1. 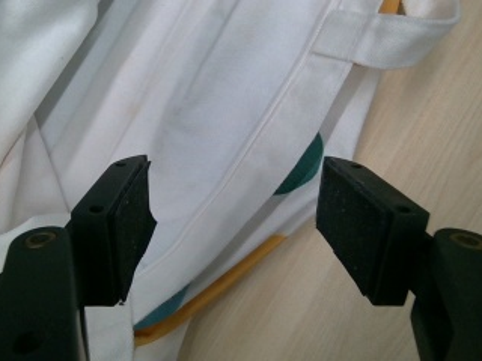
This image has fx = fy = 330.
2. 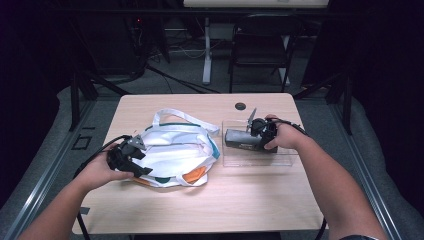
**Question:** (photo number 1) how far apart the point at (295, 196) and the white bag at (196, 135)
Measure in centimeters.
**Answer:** around 6.3 cm

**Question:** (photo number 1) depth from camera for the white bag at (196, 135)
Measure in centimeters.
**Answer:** around 18.1 cm

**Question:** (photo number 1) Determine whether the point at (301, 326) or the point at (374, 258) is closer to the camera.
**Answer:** the point at (374, 258)

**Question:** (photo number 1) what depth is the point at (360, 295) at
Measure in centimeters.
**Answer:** around 19.2 cm

